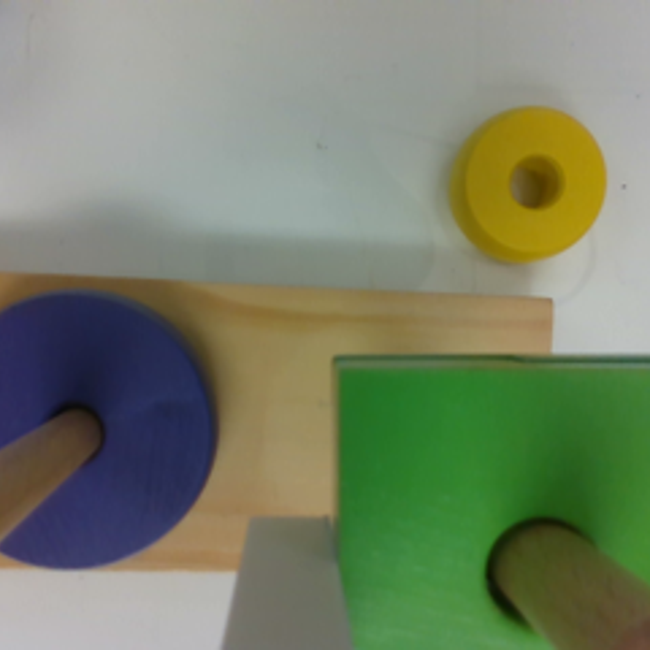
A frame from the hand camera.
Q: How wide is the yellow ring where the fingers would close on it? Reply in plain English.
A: A gripper closing on the yellow ring needs an opening of about 47 mm.
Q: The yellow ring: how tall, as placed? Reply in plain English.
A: The yellow ring stands 18 mm high.
